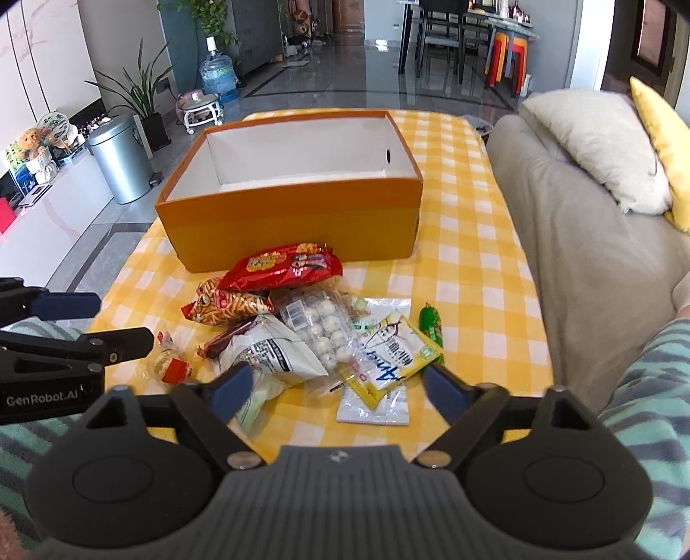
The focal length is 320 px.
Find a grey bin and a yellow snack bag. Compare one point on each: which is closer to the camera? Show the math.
Grey bin: pixel (116, 146), depth ≈ 107.0 cm
Yellow snack bag: pixel (396, 349), depth ≈ 29.0 cm
Compare the depths: 29.0 < 107.0
Closer to the camera: yellow snack bag
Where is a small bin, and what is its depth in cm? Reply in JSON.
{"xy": [259, 169], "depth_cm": 51.0}
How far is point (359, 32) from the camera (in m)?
4.128
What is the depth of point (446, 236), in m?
0.419
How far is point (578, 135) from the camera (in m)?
0.518
